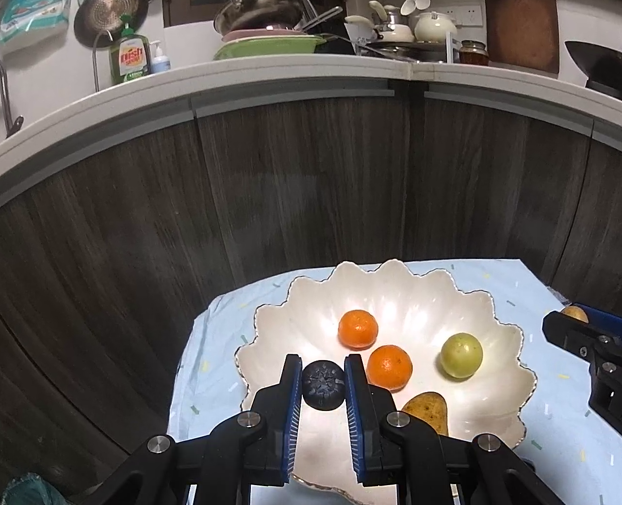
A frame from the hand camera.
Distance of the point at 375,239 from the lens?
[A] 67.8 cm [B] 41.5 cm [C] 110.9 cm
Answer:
A
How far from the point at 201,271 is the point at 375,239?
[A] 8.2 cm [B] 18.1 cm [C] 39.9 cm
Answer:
C
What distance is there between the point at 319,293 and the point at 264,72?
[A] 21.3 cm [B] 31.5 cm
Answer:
B
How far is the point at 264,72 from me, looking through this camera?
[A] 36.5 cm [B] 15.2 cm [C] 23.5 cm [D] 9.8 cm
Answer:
A
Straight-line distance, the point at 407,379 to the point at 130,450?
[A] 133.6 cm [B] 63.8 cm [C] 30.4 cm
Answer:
B
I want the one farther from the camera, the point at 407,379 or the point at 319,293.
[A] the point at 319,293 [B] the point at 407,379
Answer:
A
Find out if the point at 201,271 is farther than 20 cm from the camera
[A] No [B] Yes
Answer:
B
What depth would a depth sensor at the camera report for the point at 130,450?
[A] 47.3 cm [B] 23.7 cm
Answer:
A
